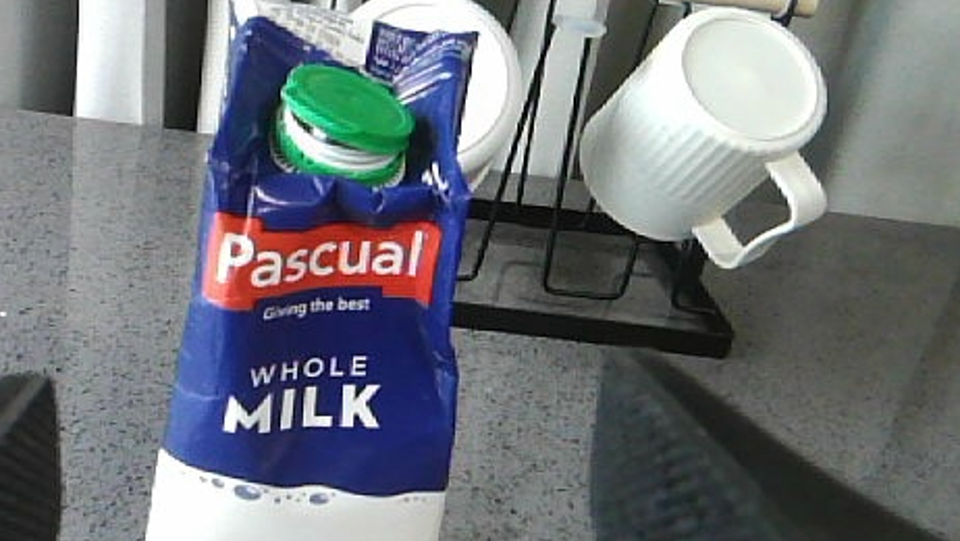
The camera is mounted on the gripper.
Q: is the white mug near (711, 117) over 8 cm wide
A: Yes
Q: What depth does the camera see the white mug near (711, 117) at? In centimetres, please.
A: 43.8
